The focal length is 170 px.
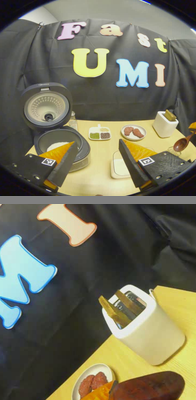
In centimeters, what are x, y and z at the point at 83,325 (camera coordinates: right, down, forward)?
(-7.3, 12.8, 80.4)

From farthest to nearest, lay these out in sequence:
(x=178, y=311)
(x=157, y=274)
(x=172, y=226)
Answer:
(x=157, y=274) > (x=172, y=226) > (x=178, y=311)

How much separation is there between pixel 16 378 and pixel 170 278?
1026 mm

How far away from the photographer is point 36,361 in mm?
760

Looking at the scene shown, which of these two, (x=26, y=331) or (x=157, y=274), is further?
(x=157, y=274)

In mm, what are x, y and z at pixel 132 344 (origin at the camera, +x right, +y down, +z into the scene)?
(72, 103, 338)

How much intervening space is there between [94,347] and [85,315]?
18.8 centimetres

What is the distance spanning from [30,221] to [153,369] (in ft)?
2.896

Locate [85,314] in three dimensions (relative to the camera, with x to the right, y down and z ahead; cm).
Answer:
(-6.2, 6.9, 80.3)

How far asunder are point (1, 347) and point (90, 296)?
0.539 meters

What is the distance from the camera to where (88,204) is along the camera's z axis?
0.753 metres

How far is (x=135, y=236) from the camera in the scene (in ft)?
2.595

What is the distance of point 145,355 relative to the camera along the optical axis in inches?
13.86

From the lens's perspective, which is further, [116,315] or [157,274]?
[157,274]

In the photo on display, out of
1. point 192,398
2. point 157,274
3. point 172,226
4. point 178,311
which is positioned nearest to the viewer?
point 192,398

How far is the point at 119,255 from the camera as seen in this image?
833 mm

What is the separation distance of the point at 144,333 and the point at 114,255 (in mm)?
605

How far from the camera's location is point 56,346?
776mm

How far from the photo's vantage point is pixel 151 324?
12.66 inches

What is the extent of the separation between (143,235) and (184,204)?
0.952 ft

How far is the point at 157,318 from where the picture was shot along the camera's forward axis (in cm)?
32.2

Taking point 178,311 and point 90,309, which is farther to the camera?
point 90,309

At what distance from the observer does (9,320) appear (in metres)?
0.708
